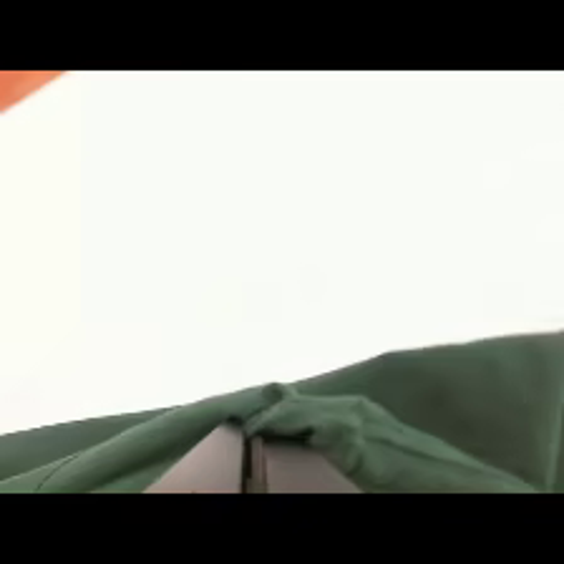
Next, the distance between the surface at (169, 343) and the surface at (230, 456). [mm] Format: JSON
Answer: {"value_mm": 174}
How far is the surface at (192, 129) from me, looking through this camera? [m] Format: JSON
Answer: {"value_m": 0.324}
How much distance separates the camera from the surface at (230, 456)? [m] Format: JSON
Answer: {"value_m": 0.150}
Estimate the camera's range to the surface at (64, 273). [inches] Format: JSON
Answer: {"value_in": 14.7}
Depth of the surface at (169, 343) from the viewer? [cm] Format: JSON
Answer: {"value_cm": 31.8}
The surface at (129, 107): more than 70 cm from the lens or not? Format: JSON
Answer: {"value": false}
